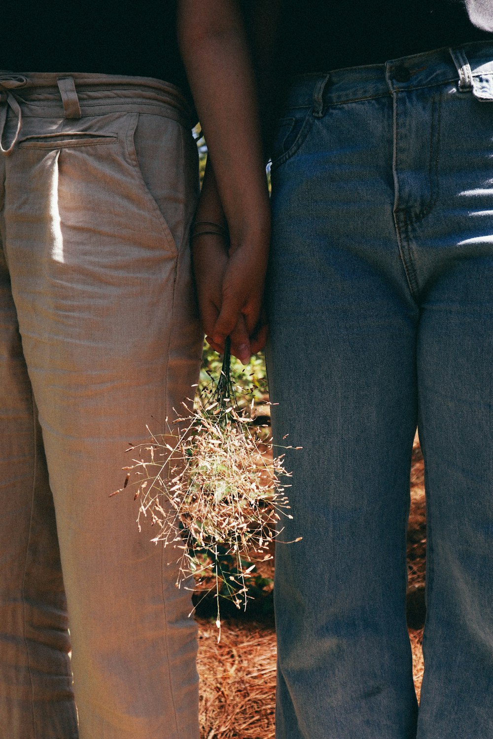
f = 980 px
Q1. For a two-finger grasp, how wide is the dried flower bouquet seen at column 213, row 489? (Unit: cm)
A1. Maybe 21.7 centimetres.

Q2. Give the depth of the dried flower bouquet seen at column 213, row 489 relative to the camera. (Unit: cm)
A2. Looks like 120.1 centimetres.

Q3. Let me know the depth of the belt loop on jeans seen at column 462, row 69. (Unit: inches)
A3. It's roughly 45.6 inches from the lens.

